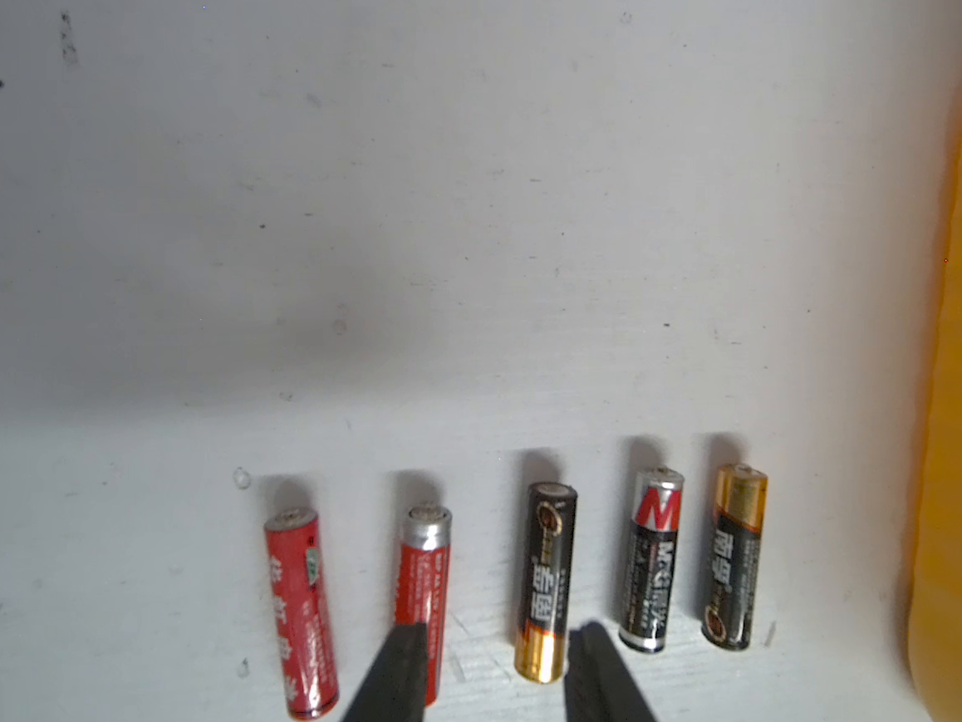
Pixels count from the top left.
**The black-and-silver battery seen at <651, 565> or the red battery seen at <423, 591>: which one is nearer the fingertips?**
the red battery

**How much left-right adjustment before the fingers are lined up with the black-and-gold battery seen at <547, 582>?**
0.5 inches to the right

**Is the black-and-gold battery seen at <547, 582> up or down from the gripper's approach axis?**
down

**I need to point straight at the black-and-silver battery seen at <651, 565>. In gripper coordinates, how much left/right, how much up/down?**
1.7 inches to the right, then 1.5 inches down

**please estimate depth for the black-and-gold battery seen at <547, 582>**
6.0 inches

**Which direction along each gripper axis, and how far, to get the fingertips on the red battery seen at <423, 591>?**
0.8 inches to the left, then 1.4 inches down, then 1.5 inches forward

